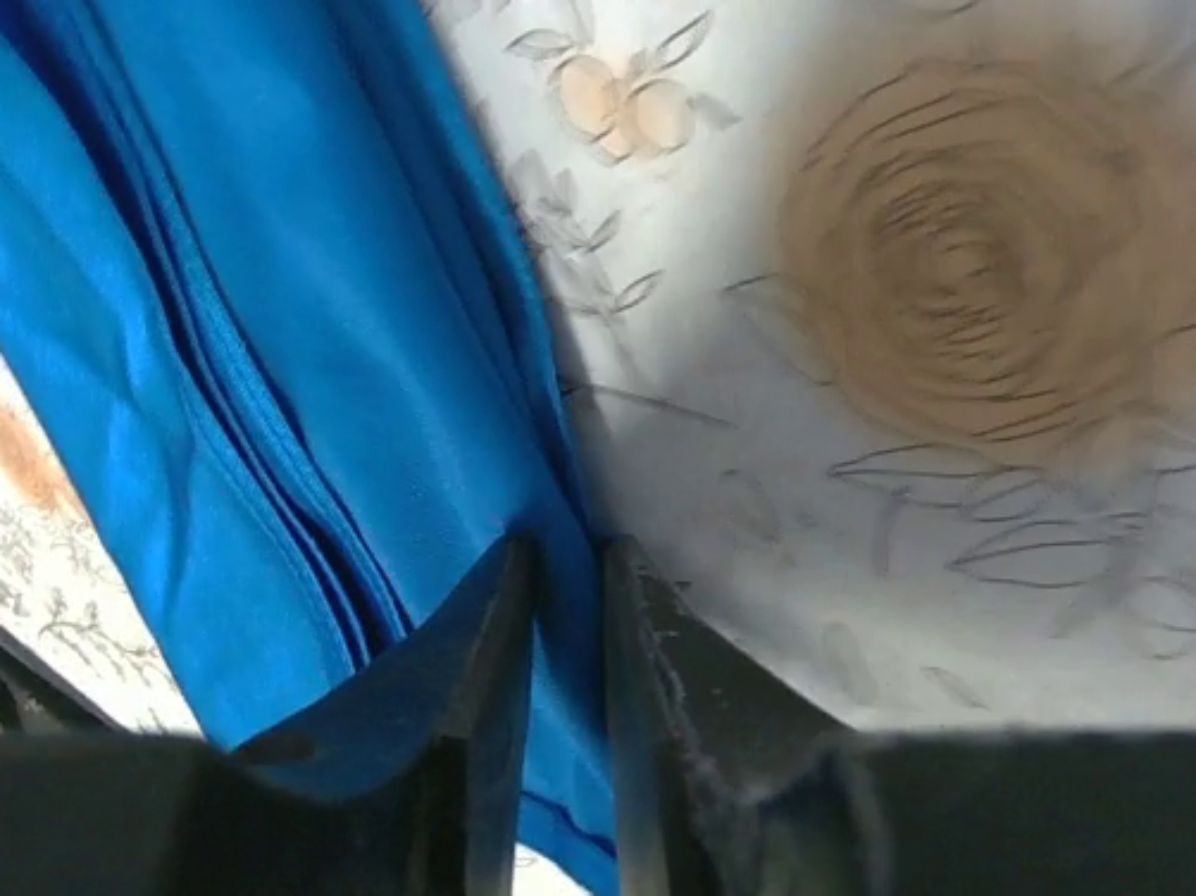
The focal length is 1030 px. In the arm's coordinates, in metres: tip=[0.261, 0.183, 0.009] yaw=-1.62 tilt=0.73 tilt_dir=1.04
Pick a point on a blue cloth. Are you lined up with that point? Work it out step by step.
Blue cloth: at (165, 120)
Where the gripper would land if lowered vertically: (566, 557)
Gap right in the picture: about -0.081 m
Gap up in the picture: about 0.051 m
Picture right, in the arm's axes = (cos(yaw), sin(yaw)) = (cos(-1.62), sin(-1.62)) = (-0.049, -0.999)
Picture up, in the arm's axes = (-sin(yaw), cos(yaw)) = (0.999, -0.049)
Move = gap right * picture right + gap up * picture up = -0.081 * (-0.049, -0.999) + 0.051 * (0.999, -0.049) = (0.055, 0.078) m
Goal = tip + move = (0.261, 0.183) + (0.055, 0.078) = (0.316, 0.261) m
Length of the move = sqrt(0.055^2 + 0.078^2) = 0.095 m
Lined up (within 0.02 m)? 0.095 >= 0.02, so no
